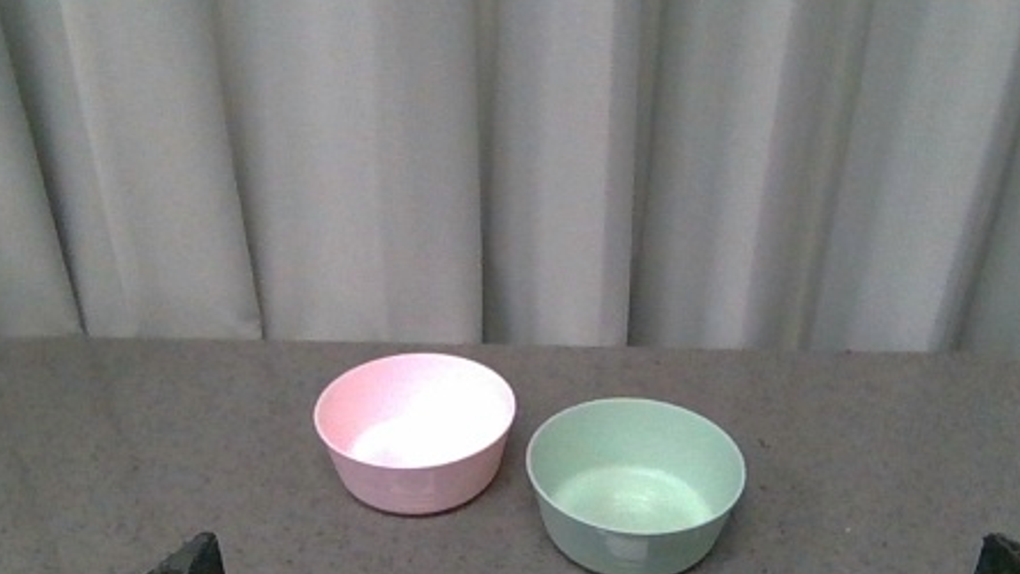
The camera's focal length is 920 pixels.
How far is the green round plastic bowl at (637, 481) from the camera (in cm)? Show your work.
Actual size ≈ 11.4 cm
Edge pixels: (536, 489), (743, 489)
Size in the image = 743 - 536 = 207 px
Depth = focal length * actual size / size in the image = 920 * 11.4 / 207 = 50.7 cm
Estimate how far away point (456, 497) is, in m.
0.527
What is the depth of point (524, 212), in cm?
67.6
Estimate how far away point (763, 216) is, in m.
0.664
